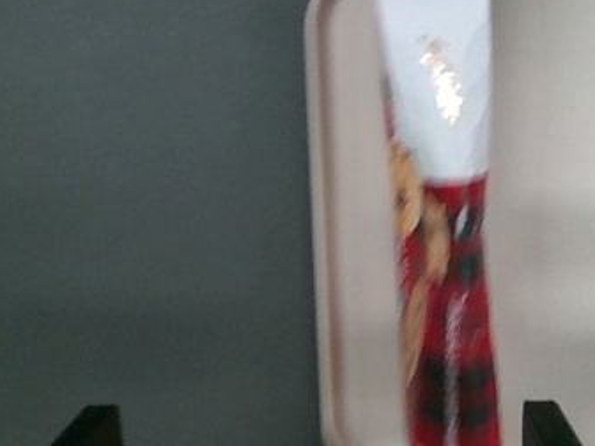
Q1. the surface at (455, 238) further from lens than the surface at (351, 53)
(A) No
(B) Yes
A1. (A) No

Q2. Which has the larger depth value, the long dark-red cookie box at (441, 213) or the surface at (305, 146)?
(A) the surface at (305, 146)
(B) the long dark-red cookie box at (441, 213)
A2. (A) the surface at (305, 146)

Q3. What's the range from the camera to the surface at (73, 57)?
(A) 35.8 cm
(B) 57.0 cm
A3. (A) 35.8 cm

Q4. How far off is the surface at (36, 423) from whoever took this picture?
(A) 40.3 cm
(B) 83.7 cm
A4. (A) 40.3 cm

Q5. I need to know which of the surface at (445, 338) and the surface at (236, 76) is farther from the camera.
(A) the surface at (445, 338)
(B) the surface at (236, 76)
A5. (B) the surface at (236, 76)

Q6. what is distance between the long dark-red cookie box at (441, 213) and the surface at (455, 238)
A6. 1.0 cm

